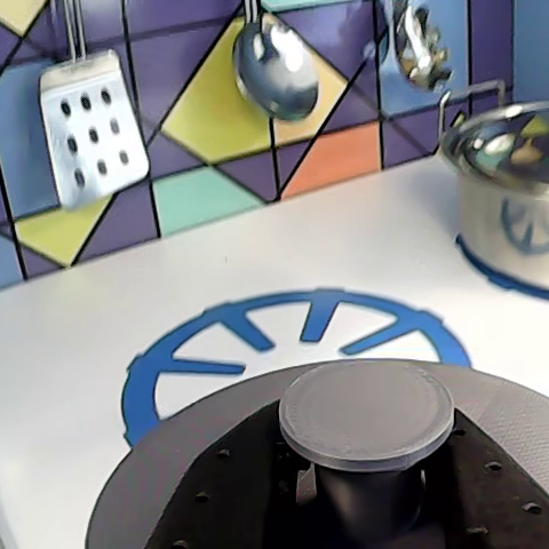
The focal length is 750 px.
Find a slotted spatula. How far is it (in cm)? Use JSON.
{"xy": [92, 120], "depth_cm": 27.8}
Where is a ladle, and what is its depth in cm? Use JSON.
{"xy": [275, 68], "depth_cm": 31.1}
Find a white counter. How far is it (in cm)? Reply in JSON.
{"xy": [77, 342], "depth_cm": 24.8}
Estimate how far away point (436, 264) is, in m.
0.279
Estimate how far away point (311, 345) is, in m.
0.231
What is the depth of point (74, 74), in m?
0.277
